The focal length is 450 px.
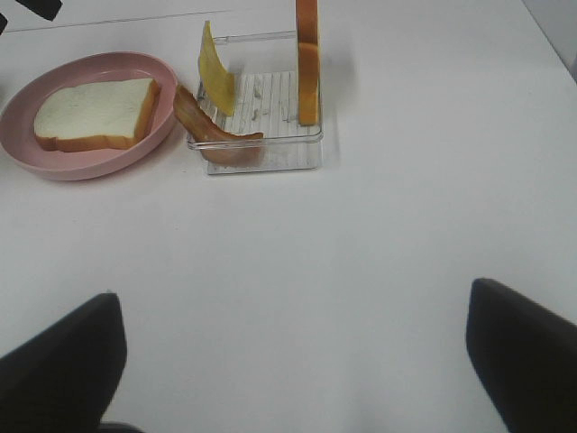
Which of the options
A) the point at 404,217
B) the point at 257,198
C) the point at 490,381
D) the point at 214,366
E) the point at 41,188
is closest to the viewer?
the point at 490,381

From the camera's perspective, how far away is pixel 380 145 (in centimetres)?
47.6

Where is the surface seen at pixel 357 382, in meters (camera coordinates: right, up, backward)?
(0.050, -0.132, -0.327)

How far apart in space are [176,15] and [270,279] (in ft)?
1.597

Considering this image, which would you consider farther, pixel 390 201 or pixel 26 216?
pixel 26 216

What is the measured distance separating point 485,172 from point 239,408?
0.307 metres

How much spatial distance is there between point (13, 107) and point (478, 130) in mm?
526

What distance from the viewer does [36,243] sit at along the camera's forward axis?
439 mm

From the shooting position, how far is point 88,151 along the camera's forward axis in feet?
1.652

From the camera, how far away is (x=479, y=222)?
403 millimetres

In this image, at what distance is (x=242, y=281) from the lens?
0.390m

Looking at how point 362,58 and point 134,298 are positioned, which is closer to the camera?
point 134,298

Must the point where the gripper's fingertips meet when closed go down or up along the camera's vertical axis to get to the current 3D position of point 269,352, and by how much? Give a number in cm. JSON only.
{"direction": "down", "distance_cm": 8.6}

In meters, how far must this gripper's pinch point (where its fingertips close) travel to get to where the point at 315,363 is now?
0.238

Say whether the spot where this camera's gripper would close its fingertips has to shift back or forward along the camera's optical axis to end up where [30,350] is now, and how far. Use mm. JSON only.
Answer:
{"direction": "back", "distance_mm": 32}

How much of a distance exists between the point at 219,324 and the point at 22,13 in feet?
2.185

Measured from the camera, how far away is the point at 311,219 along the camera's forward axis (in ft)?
1.392

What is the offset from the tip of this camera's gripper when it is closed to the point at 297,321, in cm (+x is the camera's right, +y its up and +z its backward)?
(0.7, -6.6, -24.1)

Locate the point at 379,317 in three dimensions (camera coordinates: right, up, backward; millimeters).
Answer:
(71, -93, -357)

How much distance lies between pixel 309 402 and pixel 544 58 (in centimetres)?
47.5

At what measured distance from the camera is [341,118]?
509 mm

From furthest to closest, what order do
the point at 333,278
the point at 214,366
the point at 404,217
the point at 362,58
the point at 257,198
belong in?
the point at 362,58 → the point at 257,198 → the point at 404,217 → the point at 333,278 → the point at 214,366

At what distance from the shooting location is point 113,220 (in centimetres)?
44.8

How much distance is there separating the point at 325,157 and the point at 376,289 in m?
0.159

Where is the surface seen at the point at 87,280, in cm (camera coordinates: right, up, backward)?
(-18.0, -7.3, -40.6)

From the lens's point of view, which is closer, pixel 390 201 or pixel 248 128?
pixel 390 201

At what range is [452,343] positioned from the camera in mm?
339
